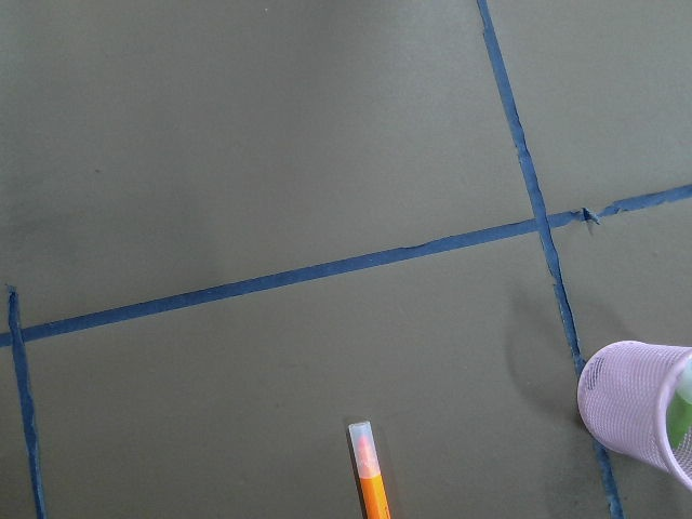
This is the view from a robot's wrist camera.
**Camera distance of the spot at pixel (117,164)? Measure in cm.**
38.2

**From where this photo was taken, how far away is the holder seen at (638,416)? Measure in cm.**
30.0

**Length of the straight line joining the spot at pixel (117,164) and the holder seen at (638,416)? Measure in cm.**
39.5

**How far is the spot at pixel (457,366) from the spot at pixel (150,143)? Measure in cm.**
28.6

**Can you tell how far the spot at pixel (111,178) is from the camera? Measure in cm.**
38.0

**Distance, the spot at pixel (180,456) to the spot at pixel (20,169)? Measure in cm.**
24.6

